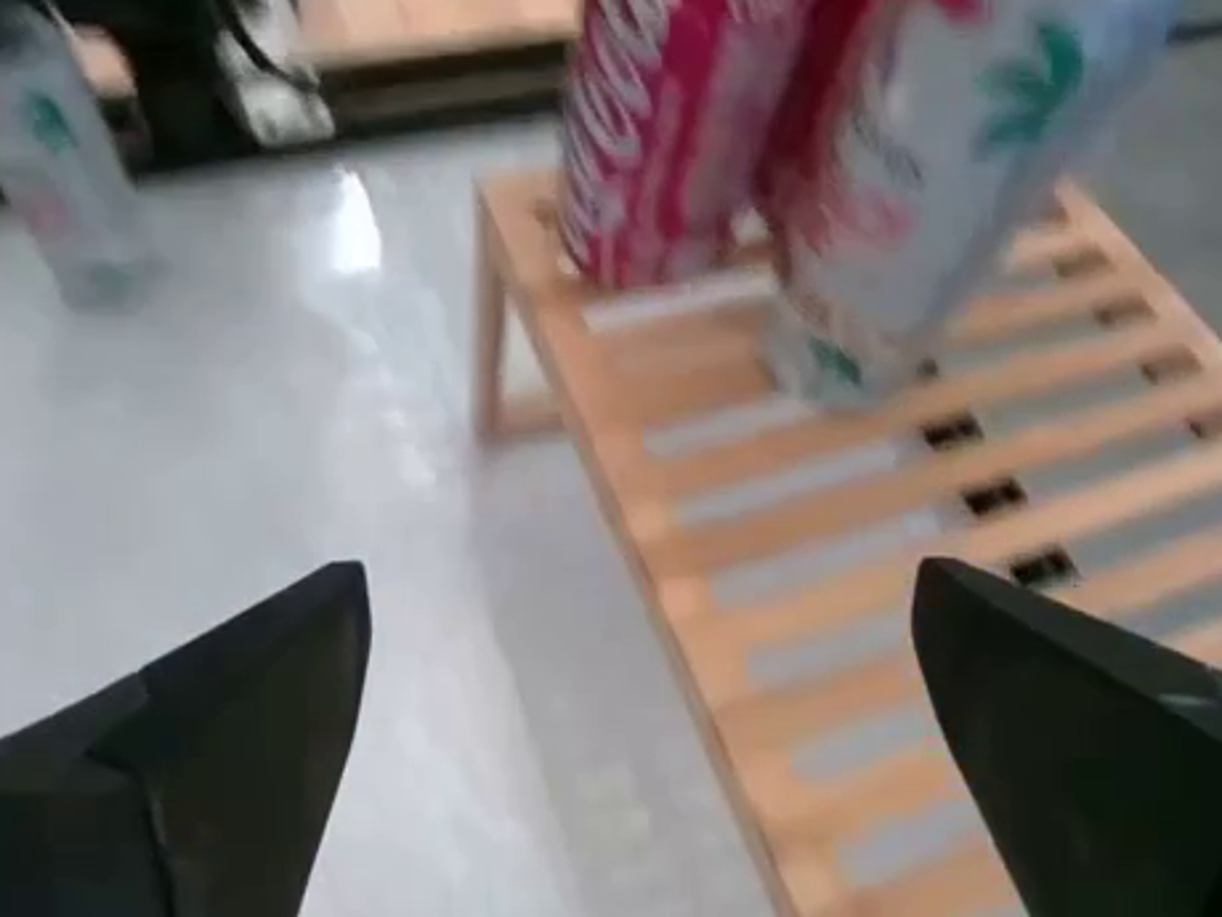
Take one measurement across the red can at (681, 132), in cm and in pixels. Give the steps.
Physical span ~ 6.2 cm
Endpoints: (564, 103), (758, 151)
Span in pixels = sqrt((758 - 564)**2 + (151 - 103)**2) = 200 px
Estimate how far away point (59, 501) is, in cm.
43.6
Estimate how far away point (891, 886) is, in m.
0.221
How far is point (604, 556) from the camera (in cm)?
44.9
